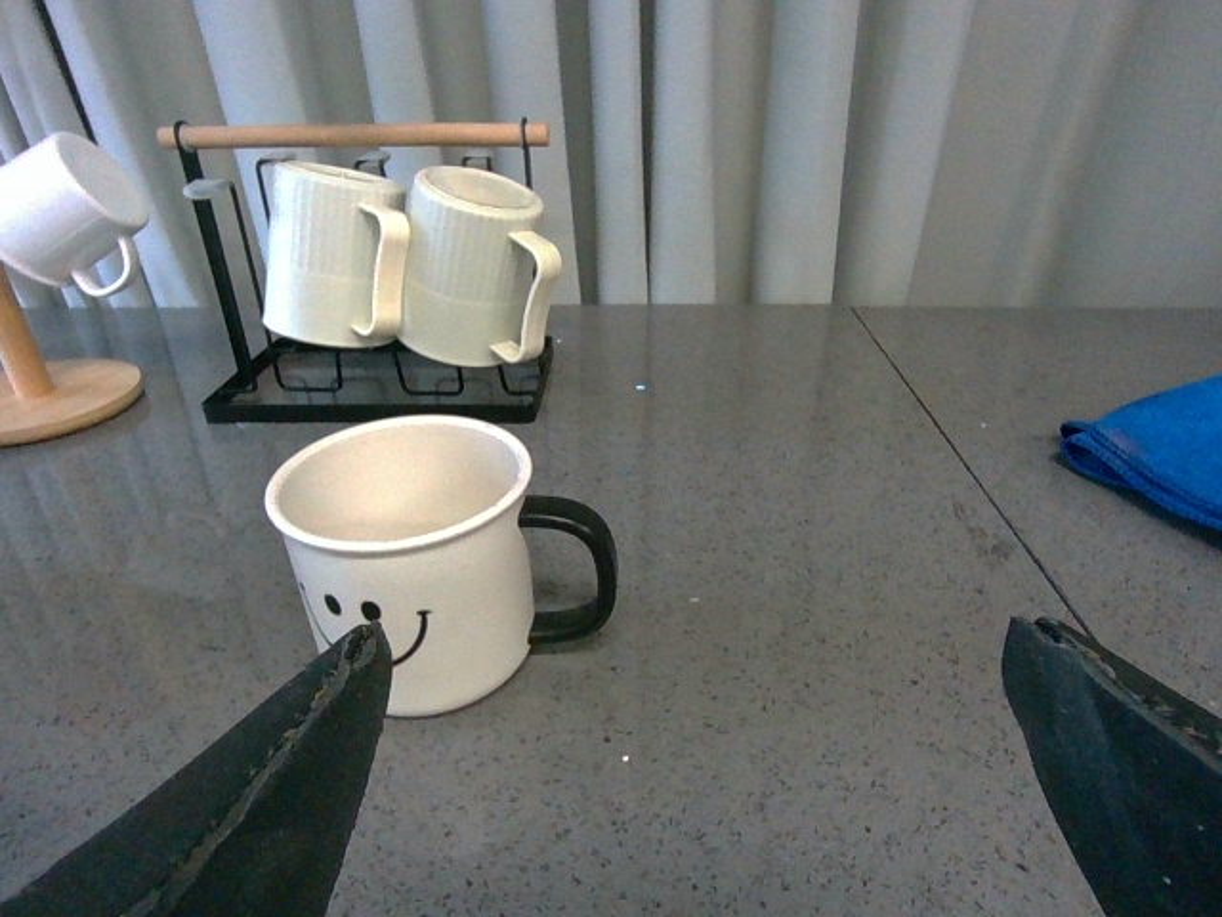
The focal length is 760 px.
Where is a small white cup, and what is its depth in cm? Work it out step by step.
Position in the image: (337, 234)
Endpoints: (331, 346), (342, 169)
Size in the image = sqrt((342 - 331)^2 + (346 - 169)^2) = 177 px
Physical size ≈ 10.2 cm
Depth = focal length * physical size / size in the image = 760 * 10.2 / 177 = 43.8 cm
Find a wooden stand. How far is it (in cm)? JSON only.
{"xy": [65, 396], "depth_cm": 52.1}
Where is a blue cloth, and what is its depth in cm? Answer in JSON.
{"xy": [1156, 447], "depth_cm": 42.7}
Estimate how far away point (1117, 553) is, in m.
0.378
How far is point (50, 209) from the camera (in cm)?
44.5
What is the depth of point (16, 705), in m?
0.294
